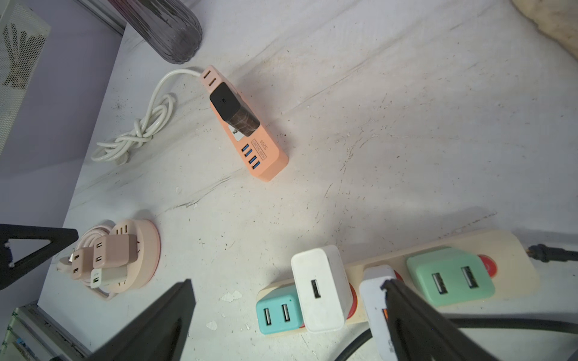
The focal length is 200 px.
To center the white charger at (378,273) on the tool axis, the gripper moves 2.9 inches to the right and 2.0 inches down.
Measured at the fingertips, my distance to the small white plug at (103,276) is 13.8 inches.
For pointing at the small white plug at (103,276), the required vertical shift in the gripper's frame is down.
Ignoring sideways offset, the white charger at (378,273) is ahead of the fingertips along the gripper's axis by 2.1 inches.
